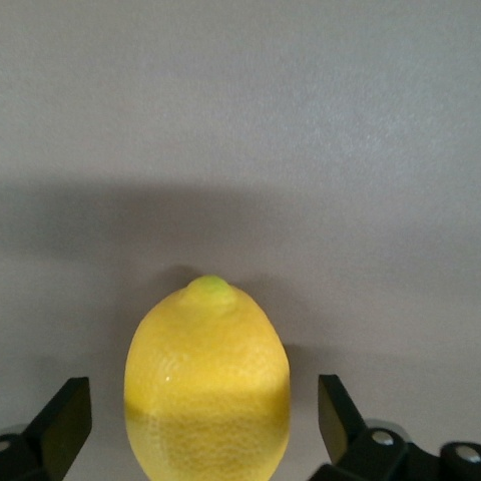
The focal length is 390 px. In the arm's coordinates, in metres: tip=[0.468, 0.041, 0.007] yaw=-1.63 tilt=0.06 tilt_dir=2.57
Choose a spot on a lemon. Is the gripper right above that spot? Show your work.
Lemon: at (208, 385)
Going straight down, the gripper lands at: (204, 383)
Offset right in the image ~ 0.005 m
Offset up in the image ~ 0.018 m
Image right, in the arm's axes = (cos(yaw), sin(yaw)) = (cos(-1.63), sin(-1.63)) = (-0.059, -0.998)
Image up, in the arm's axes = (-sin(yaw), cos(yaw)) = (0.998, -0.059)
Move = offset right * image right + offset up * image up = 0.005 * (-0.059, -0.998) + 0.018 * (0.998, -0.059) = (0.018, -0.006) m
New position = tip + move = (0.468, 0.041) + (0.018, -0.006) = (0.486, 0.035) m
Length of the move = sqrt(0.018**2 + (-0.006)**2) = 0.019 m
Lined up (within 0.02 m)? 0.019 < 0.02, so yes
